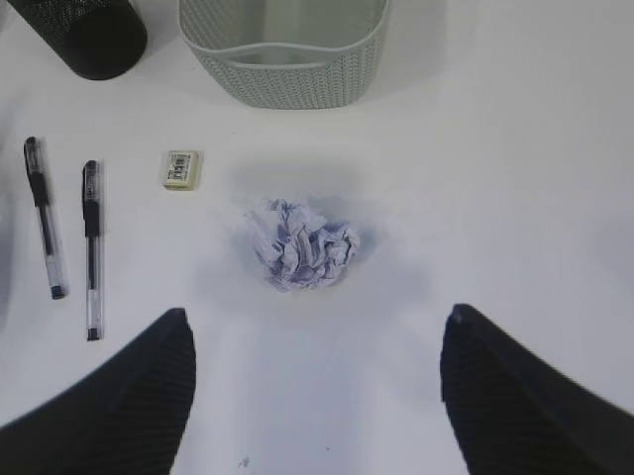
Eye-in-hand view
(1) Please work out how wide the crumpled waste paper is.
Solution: 7.4cm
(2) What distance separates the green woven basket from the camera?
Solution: 33.2cm
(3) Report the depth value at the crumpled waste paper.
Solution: 32.6cm
